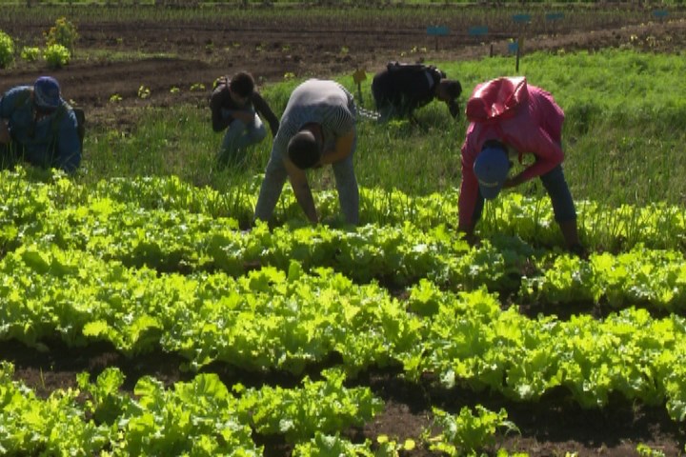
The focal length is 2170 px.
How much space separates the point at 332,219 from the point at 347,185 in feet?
1.96

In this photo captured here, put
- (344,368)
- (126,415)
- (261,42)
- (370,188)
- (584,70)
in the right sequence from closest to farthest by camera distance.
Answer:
(126,415), (344,368), (370,188), (584,70), (261,42)

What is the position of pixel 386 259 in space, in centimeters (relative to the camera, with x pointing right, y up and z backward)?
(28, -20, -1396)

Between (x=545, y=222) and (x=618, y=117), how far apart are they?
29.7ft

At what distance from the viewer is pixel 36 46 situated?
4344 centimetres

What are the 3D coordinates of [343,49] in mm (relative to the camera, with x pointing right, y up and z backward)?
(10, 3587, -43281)

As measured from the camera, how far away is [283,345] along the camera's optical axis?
10984 mm

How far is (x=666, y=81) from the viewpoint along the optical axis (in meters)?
27.4

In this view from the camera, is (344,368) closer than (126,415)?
No

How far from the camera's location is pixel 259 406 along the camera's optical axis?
959 cm

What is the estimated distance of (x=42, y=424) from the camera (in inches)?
360

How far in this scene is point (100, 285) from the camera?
1237cm

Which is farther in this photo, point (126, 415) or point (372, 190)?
point (372, 190)

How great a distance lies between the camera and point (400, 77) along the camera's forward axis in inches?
959

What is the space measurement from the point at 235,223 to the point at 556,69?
14.4 metres

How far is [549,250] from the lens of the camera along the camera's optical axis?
14680mm

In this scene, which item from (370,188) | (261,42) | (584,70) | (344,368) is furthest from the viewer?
(261,42)

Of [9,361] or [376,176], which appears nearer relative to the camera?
[9,361]

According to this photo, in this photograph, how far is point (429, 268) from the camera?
13.7m

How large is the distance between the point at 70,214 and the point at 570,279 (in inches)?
164

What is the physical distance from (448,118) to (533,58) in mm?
8369

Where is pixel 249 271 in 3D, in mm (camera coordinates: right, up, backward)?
(-576, -266, -13297)

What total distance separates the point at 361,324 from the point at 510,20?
46465 millimetres
